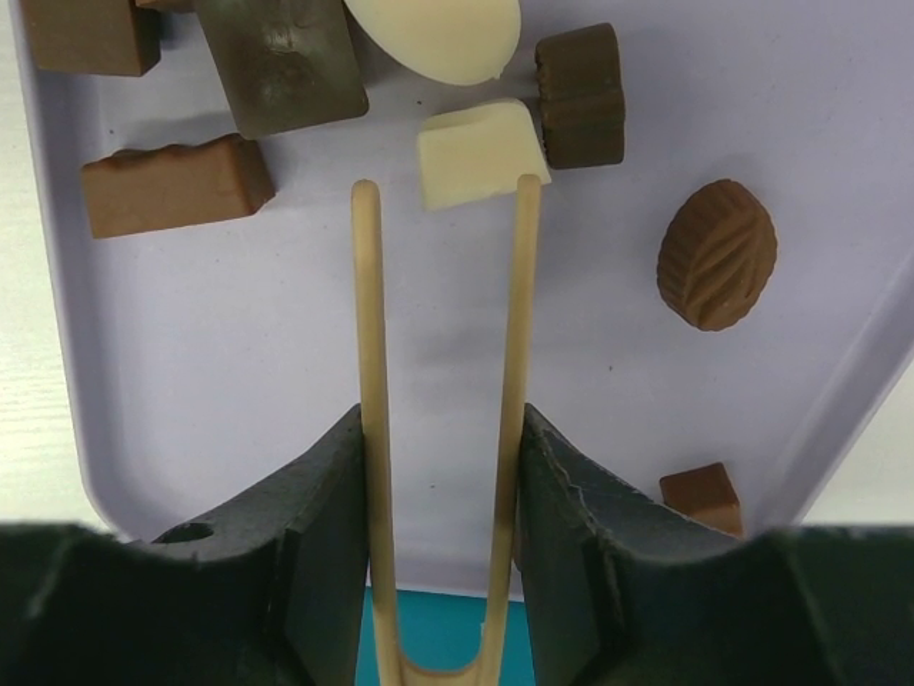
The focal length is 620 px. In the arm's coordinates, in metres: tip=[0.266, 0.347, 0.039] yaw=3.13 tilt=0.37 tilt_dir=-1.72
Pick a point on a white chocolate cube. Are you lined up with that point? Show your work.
White chocolate cube: pixel (480, 152)
Where the gripper would land: (438, 356)
Offset right in the image: about 0.007 m
Offset up in the image: about 0.061 m
Image right, in the arm's axes = (cos(yaw), sin(yaw)) = (cos(3.13), sin(3.13)) = (-1.000, 0.012)
Image up, in the arm's axes = (-sin(yaw), cos(yaw)) = (-0.012, -1.000)
Move = offset right * image right + offset up * image up = 0.007 * (-1.000, 0.012) + 0.061 * (-0.012, -1.000) = (-0.008, -0.061) m
Goal = tip + move = (0.266, 0.347) + (-0.008, -0.061) = (0.258, 0.286) m
Length of the move = sqrt((-0.008)^2 + (-0.061)^2) = 0.062 m
Lined up (within 0.02 m)? 0.062 >= 0.02, so no
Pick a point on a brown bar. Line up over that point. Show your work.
Brown bar: pixel (176, 186)
Where the gripper would land: (438, 356)
Offset right in the image: about -0.055 m
Offset up in the image: about 0.053 m
Image right, in the arm's axes = (cos(yaw), sin(yaw)) = (cos(3.13), sin(3.13)) = (-1.000, 0.012)
Image up, in the arm's axes = (-sin(yaw), cos(yaw)) = (-0.012, -1.000)
Move = offset right * image right + offset up * image up = -0.055 * (-1.000, 0.012) + 0.053 * (-0.012, -1.000) = (0.054, -0.054) m
Goal = tip + move = (0.266, 0.347) + (0.054, -0.054) = (0.320, 0.293) m
Length of the move = sqrt(0.054^2 + (-0.054)^2) = 0.076 m
Lined up before moving (within 0.02 m)? 0.076 >= 0.02, so no
